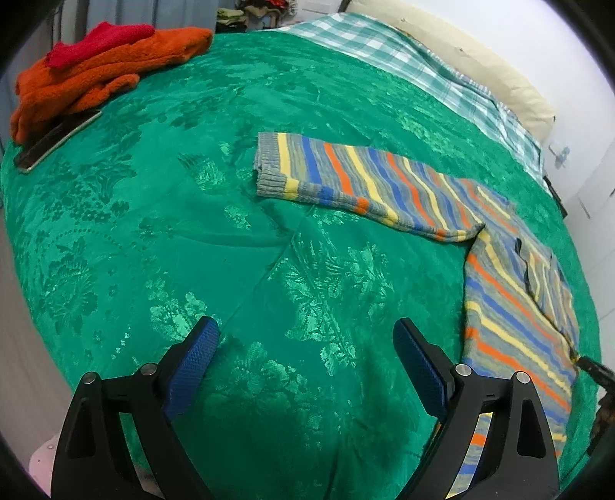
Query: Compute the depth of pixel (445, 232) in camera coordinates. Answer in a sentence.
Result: It's 0.194 m away.
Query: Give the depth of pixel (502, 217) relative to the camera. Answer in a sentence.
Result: I'd say 0.257 m.
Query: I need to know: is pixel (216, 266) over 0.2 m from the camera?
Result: no
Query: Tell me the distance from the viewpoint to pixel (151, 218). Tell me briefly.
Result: Around 0.136 m.
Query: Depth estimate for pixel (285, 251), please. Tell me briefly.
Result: Somewhere near 0.150 m.
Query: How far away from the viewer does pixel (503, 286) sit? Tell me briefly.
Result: Around 0.187 m.
